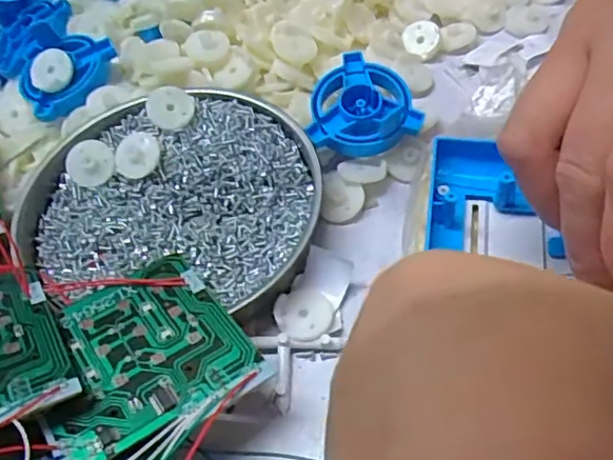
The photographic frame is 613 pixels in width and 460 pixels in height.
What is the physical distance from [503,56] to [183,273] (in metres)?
0.20

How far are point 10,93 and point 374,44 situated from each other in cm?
21.0

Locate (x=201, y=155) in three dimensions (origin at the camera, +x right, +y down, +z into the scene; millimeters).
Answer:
(-51, -36, 292)

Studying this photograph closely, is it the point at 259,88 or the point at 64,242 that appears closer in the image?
the point at 64,242

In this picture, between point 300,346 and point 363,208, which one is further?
point 363,208

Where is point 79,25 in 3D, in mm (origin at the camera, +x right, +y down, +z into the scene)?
(-132, -119, 352)

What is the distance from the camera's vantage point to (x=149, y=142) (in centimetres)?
29.2

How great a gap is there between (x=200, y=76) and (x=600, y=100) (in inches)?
8.05

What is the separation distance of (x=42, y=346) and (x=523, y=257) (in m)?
0.18

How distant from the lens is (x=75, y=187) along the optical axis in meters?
0.29

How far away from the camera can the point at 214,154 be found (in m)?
0.29

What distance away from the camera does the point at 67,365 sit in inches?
8.01

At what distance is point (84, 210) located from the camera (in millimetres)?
288

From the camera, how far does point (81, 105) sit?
319 mm

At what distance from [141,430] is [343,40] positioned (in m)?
0.23

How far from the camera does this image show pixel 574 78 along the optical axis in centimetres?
17.4

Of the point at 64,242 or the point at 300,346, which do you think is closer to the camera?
the point at 300,346

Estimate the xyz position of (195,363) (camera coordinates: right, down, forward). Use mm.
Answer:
(-39, 47, 214)

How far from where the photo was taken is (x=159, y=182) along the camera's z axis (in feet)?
0.95

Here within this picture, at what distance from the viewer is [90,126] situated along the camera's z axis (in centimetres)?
30.6

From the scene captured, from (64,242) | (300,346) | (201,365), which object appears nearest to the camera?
(201,365)

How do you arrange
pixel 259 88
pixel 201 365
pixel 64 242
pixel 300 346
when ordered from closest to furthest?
pixel 201 365 → pixel 300 346 → pixel 64 242 → pixel 259 88

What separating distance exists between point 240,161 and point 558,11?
0.21 m
